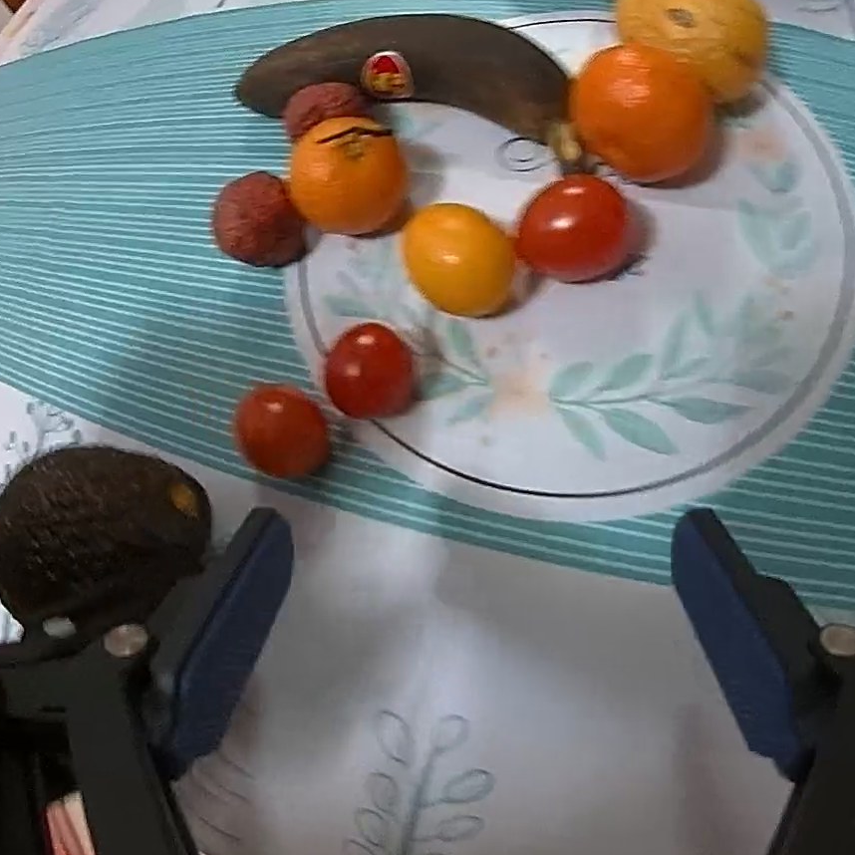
how wide is the cherry tomato at 371,362, more than 6 centimetres? True or false? Answer: false
Give me the range from the camera to the cherry tomato at 371,362. Round it. Answer: The cherry tomato at 371,362 sits about 16 centimetres away.
